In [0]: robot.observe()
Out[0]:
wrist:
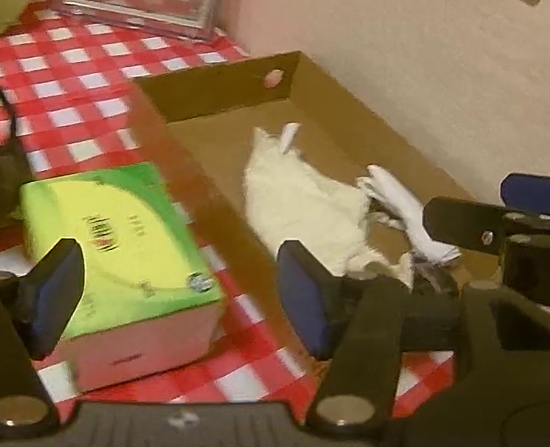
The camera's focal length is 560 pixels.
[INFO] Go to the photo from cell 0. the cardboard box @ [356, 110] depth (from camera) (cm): 56.1
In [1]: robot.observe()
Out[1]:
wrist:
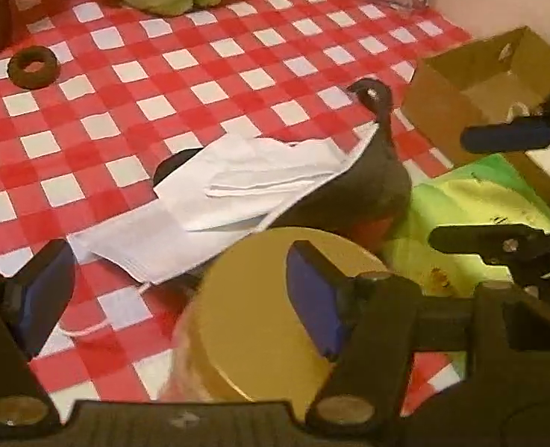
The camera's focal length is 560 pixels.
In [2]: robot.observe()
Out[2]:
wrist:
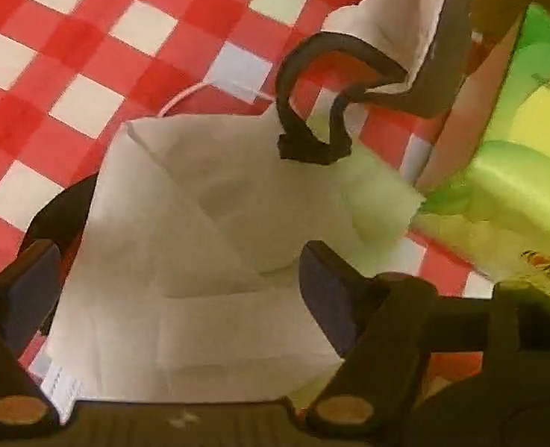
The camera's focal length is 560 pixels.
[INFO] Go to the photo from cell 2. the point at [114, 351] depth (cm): 20.5
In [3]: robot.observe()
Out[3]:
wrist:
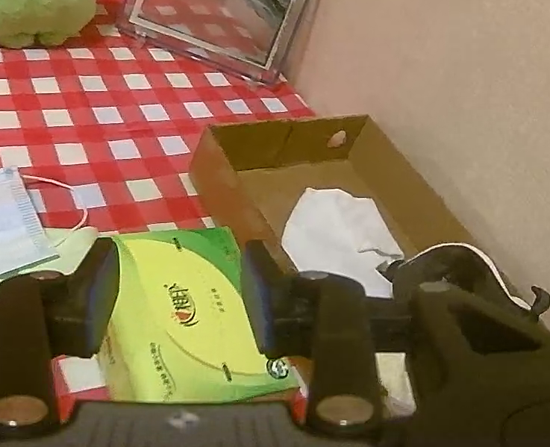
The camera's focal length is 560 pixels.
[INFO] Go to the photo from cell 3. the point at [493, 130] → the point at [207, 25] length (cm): 36.4
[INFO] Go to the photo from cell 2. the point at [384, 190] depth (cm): 24.0
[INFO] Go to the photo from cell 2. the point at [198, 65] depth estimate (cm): 26.6
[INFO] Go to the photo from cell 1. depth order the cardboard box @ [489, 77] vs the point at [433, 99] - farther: cardboard box @ [489, 77]
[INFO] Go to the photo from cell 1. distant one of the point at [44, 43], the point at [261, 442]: point at [44, 43]
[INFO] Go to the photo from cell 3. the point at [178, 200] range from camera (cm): 50.0
